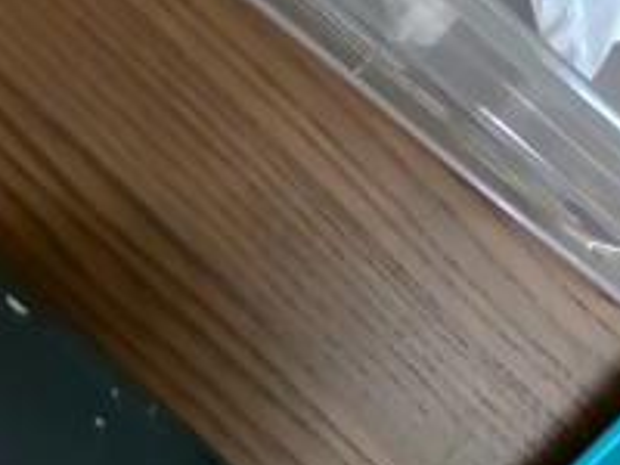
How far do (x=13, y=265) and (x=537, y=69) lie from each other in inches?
6.18

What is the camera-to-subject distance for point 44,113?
276 mm

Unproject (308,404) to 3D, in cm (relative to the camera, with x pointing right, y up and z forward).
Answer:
(-0.1, -4.9, 28.2)

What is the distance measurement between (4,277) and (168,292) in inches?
1.77

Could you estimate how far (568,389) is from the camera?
28.8 centimetres

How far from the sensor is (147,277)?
0.28 meters

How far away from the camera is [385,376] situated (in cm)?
28.3

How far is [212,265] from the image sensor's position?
11.02 inches

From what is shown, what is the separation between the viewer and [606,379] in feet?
0.95

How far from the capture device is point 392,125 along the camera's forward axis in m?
0.28

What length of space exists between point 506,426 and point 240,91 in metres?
0.12

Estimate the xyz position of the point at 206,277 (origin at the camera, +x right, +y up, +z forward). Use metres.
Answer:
(-0.029, -0.013, 0.280)

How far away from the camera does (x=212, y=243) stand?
0.918 feet

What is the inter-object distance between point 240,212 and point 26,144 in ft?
0.20

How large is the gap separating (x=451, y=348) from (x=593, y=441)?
1.81 inches

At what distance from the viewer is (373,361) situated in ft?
0.93

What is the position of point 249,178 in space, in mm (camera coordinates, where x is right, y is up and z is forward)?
(-17, 14, 281)

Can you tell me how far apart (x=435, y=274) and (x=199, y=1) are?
99 mm
